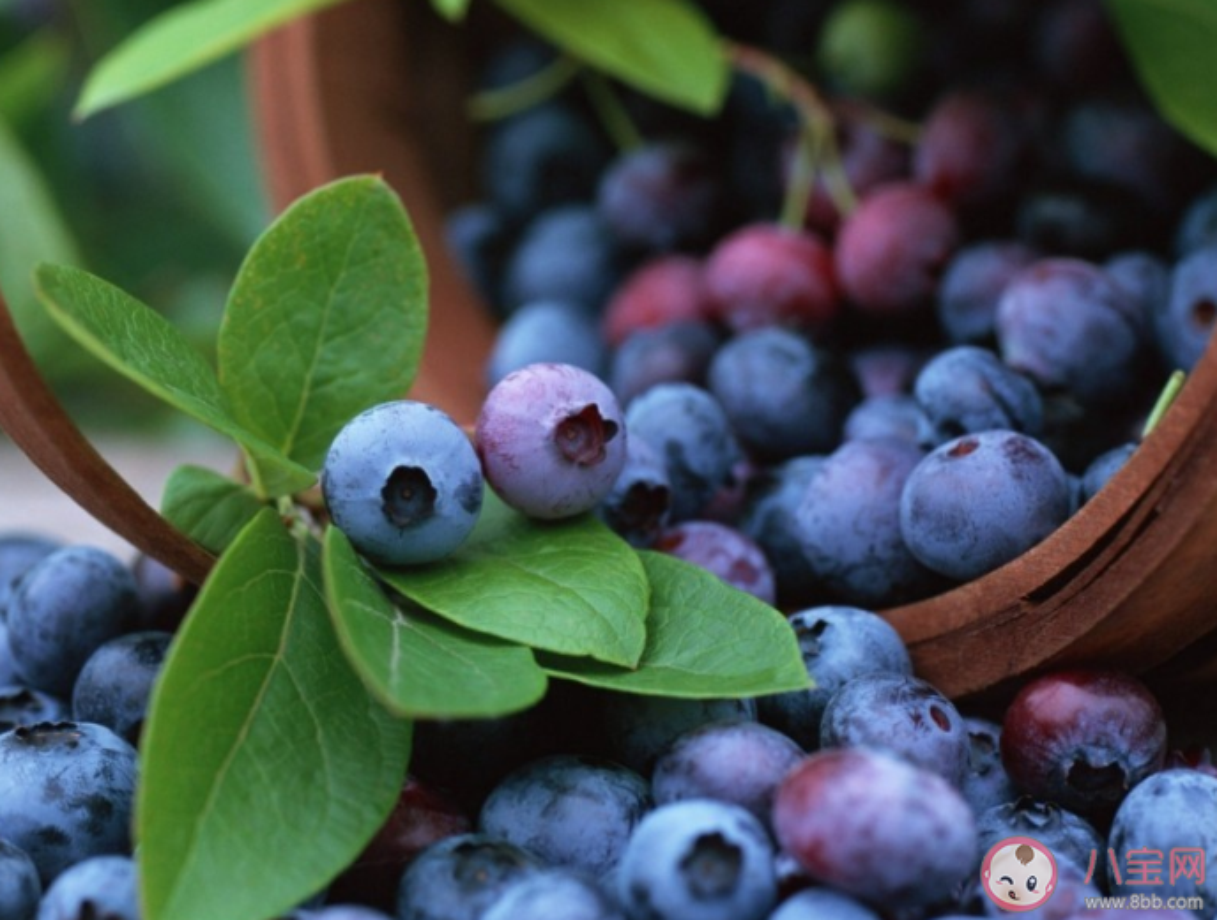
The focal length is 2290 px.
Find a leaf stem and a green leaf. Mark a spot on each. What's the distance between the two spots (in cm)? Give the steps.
Leaf stem: at (809, 121), depth ≈ 28.2 cm
Green leaf: at (326, 317), depth ≈ 20.5 cm
Offset in the image plane ≈ 5.8 cm
Depth offset = 28.2 − 20.5 = 7.7 cm
Straight-line distance = √(offset in the image plane² + depth offset²) = √(5.8² + 7.7²) = 9.6 cm
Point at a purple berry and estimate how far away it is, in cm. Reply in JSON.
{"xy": [1083, 738], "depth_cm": 19.2}
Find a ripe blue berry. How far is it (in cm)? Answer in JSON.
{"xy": [568, 811], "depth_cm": 18.3}
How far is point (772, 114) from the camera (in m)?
0.295
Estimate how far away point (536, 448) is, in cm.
19.6
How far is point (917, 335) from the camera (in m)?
0.267
